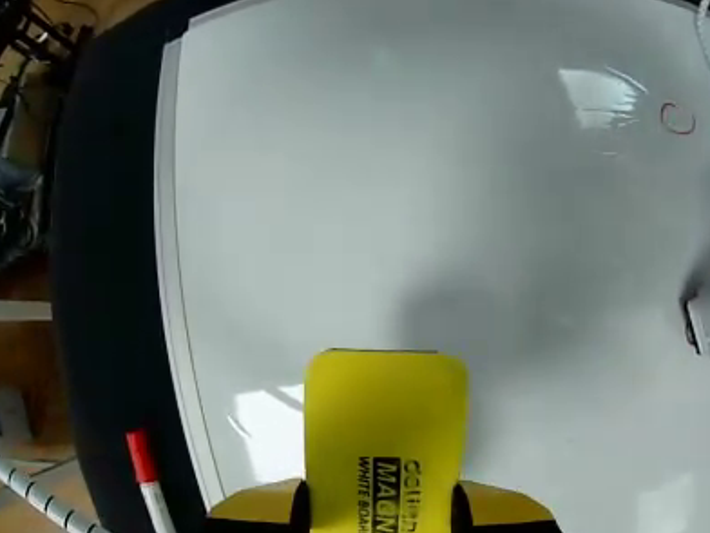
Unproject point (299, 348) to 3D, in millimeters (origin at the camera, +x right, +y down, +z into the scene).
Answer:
(-31, 46, 209)

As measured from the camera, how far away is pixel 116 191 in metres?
0.246

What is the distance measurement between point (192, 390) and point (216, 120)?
0.582 ft

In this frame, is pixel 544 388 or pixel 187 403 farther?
pixel 187 403

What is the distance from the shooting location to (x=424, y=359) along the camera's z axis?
0.333 ft

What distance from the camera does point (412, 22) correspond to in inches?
9.13

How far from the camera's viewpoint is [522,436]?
0.612 ft

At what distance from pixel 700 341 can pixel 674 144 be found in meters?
0.144

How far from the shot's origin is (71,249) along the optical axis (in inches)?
9.71

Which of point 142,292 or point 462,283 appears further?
point 142,292

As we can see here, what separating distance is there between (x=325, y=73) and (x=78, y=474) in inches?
14.46

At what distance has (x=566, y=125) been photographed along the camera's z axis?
208mm

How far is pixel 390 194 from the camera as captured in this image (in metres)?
0.215

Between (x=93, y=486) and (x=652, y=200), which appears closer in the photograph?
(x=652, y=200)

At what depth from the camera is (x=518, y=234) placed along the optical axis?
0.203 metres

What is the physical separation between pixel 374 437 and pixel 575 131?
222 mm

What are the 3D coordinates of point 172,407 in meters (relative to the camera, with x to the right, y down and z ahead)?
(-0.122, 0.088, 0.219)
